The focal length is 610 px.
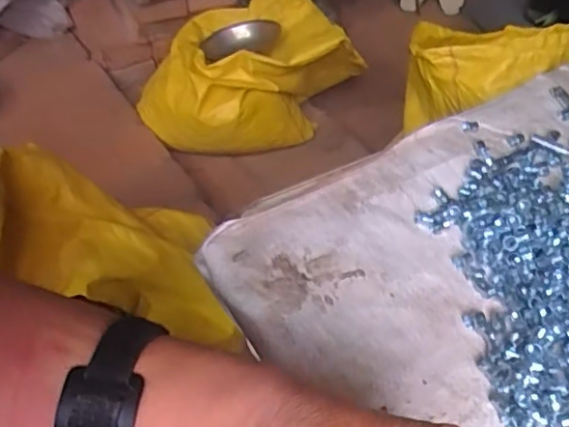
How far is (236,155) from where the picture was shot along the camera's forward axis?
4.288 ft

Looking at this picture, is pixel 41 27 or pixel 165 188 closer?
pixel 165 188

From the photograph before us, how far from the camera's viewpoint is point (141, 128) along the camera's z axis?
133.2 cm

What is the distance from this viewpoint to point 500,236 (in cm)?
47.3

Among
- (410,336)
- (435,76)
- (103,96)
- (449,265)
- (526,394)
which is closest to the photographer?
(526,394)

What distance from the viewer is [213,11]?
4.426 feet

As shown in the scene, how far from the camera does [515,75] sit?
0.730m

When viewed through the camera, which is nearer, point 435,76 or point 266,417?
point 266,417

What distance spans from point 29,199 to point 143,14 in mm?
862

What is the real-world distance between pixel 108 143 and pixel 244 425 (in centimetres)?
113.1

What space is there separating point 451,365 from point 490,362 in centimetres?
2.6

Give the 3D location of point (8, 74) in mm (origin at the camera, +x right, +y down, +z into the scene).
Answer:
(-621, -311, 1408)

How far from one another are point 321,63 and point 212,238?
2.803ft

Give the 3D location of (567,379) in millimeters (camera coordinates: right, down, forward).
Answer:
(188, 110, 391)

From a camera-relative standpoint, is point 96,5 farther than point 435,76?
Yes

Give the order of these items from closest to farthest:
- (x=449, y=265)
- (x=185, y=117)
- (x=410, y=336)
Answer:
(x=410, y=336) < (x=449, y=265) < (x=185, y=117)

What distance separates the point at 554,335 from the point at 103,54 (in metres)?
1.276

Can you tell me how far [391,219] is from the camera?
499 mm

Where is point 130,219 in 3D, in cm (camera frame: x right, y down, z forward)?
(-17.1, 0.7, 68.6)

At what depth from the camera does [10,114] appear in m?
1.332

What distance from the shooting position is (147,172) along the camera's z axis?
1219 millimetres

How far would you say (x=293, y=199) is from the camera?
1.664ft

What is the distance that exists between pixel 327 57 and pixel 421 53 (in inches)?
18.76
